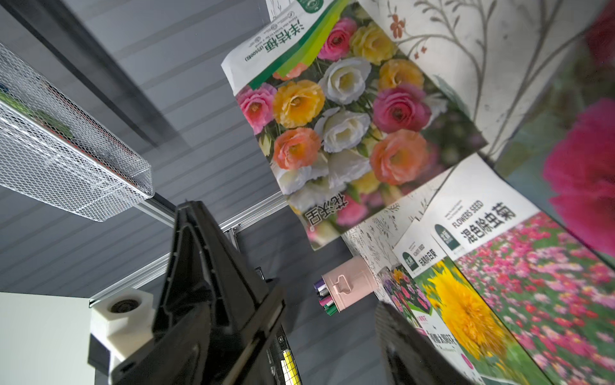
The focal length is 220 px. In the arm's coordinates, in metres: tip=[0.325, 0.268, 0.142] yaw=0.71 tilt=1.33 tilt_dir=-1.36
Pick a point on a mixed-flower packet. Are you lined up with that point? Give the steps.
Mixed-flower packet: pixel (357, 127)
Where the gripper would land if it went straight down: (549, 171)
Error right in the image: about -0.066 m
Error up in the image: about -0.043 m (measured in the arm's xy plane; from this camera angle, the point appears above the landing spot)
Image right, in the arm's axes = (cos(yaw), sin(yaw)) = (cos(0.71), sin(0.71)) = (0.758, 0.652)
Image up, in the arm's axes = (-sin(yaw), cos(yaw)) = (-0.652, 0.758)
Move = error right * image right + error up * image up = -0.066 * (0.758, 0.652) + (-0.043) * (-0.652, 0.758) = (-0.022, -0.076) m
Goal = tip + move = (0.325, 0.268) + (-0.022, -0.076) = (0.303, 0.192) m
Length of the move = sqrt((-0.022)^2 + (-0.076)^2) = 0.079 m
Lined up (within 0.02 m)? 0.079 >= 0.02, so no
